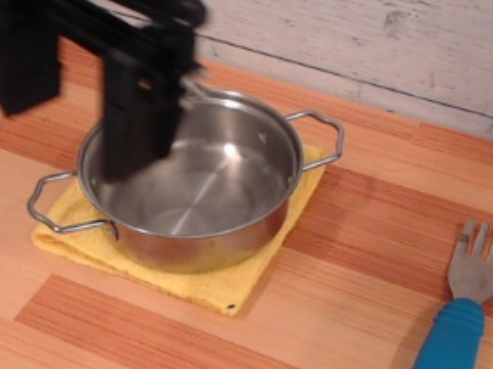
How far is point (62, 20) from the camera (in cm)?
33.9
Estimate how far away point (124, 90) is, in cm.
31.5
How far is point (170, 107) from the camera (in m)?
0.342
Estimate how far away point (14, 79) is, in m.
0.371
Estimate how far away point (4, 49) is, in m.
0.360
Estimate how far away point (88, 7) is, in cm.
33.9
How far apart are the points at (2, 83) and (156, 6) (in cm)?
8.6
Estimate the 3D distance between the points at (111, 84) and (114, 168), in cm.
3.1
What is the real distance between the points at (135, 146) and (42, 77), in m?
0.059
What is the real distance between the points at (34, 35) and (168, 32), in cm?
7.2
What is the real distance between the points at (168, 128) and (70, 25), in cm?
4.5
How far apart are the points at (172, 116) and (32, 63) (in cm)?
6.3
